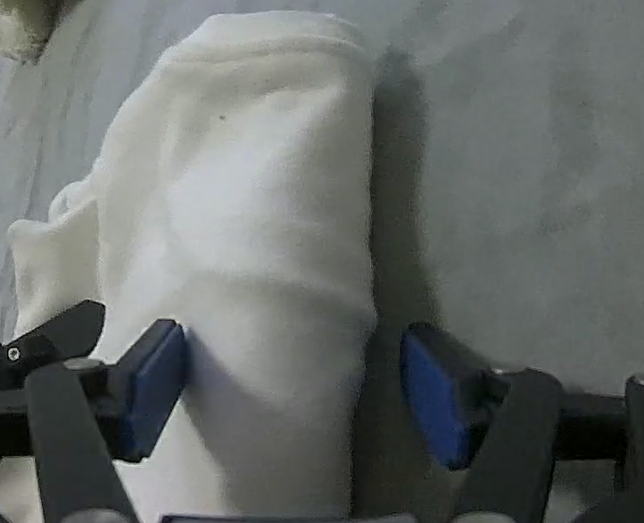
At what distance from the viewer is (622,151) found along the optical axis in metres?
0.14

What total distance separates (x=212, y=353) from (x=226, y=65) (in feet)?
0.26

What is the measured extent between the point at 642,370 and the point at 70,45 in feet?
1.72

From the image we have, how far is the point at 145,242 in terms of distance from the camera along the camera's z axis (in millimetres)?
185

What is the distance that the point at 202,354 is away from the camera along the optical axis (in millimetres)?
148

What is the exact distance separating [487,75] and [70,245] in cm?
17.6

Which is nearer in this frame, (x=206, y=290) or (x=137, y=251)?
(x=206, y=290)

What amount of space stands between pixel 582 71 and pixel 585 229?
0.131 ft

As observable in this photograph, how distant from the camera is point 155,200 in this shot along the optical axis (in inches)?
7.41

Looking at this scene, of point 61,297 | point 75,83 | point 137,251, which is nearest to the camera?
point 137,251

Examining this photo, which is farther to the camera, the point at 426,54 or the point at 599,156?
the point at 426,54

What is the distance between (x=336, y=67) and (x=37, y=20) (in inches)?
21.16

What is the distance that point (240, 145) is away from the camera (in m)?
0.17

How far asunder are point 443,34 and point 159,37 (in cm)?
22.6

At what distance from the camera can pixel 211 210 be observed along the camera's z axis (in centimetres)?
16.3

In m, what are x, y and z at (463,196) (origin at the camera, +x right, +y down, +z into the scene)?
(0.037, -0.017, 0.172)

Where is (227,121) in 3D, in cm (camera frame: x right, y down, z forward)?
(-2.6, -3.8, 17.8)

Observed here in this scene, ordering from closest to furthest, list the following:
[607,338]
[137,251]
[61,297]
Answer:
1. [607,338]
2. [137,251]
3. [61,297]

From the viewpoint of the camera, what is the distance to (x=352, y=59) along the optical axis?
165 millimetres

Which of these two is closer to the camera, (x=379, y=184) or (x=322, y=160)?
(x=322, y=160)

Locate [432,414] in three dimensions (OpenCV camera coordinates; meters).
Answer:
(0.019, 0.027, 0.113)

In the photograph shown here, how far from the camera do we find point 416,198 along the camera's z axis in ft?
0.61

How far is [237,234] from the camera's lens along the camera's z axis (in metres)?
0.15
